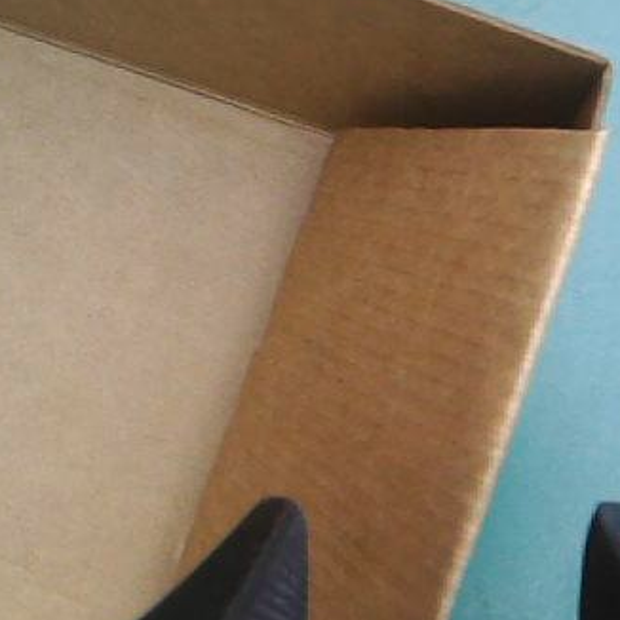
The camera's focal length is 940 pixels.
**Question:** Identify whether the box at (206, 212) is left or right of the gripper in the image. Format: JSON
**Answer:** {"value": "left"}

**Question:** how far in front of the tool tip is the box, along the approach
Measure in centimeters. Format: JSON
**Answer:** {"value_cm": 14}

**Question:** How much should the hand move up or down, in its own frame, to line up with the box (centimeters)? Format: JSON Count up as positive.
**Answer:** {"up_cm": 1}

